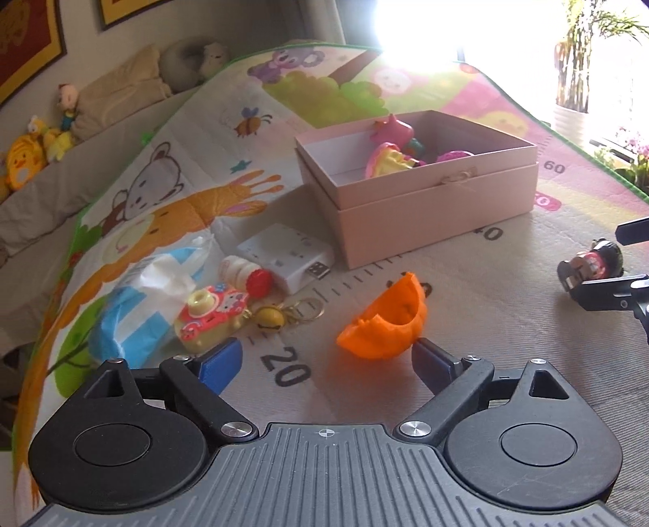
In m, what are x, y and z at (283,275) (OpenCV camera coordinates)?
(-0.030, 0.005, 0.216)

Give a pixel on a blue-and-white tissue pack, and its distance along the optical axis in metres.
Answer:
(138, 300), 0.172 metres

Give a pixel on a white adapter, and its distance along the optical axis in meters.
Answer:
[287, 259], 0.230 meters

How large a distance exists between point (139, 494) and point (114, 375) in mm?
53

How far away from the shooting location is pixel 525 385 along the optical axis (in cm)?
6.9

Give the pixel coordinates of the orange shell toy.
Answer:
(385, 320)

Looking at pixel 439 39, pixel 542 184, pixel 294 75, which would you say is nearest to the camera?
pixel 542 184

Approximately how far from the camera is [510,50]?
1.559 m

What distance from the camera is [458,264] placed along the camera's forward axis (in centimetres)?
21.5

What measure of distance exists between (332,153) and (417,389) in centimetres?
30.6

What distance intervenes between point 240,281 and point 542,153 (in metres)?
0.421

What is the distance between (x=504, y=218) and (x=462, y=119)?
0.141 metres

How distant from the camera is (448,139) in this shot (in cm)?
34.1

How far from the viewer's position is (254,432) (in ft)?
0.203

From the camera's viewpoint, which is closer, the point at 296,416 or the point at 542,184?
the point at 296,416

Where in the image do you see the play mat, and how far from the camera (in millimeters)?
(466, 283), 198 millimeters

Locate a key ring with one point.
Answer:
(270, 318)

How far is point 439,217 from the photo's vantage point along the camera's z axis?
8.85 inches

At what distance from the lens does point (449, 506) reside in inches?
1.47

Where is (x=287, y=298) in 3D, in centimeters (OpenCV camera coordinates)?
(-2.8, 2.2, 22.1)

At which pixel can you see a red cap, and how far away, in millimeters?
[259, 284], 216 millimeters

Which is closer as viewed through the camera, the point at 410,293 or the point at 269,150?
the point at 410,293

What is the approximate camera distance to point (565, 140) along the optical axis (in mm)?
317
